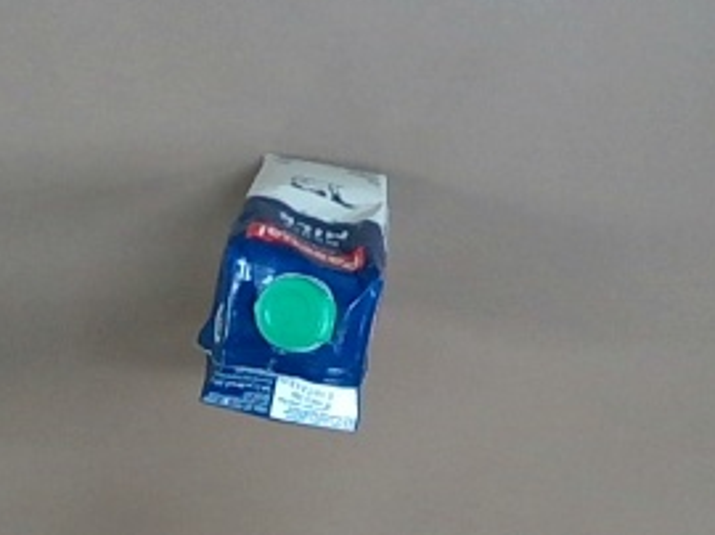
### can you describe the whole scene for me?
a blue and white carton with a bright green cap and a red band sits on a plain greyish-brown surface. the printing on it looks upside down from this view, and there are soft shadows to either side. nothing else is around it.

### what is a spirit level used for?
a spirit level is used to check whether a surface is perfectly horizontal or vertical.

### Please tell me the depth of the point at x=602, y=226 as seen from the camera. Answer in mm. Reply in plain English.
About 638 mm.

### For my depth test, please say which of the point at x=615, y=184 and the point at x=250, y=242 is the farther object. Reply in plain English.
The point at x=615, y=184 is the farther one.

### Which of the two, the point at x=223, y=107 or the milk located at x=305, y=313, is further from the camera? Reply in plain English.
Looks like the point at x=223, y=107.

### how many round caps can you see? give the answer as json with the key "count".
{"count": 1}

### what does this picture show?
it shows a carton with a round cap on a plain greyish-brown surface, seen from above.

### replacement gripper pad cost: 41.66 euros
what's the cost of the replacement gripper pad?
the replacement gripper pad costs 41.66 euros.

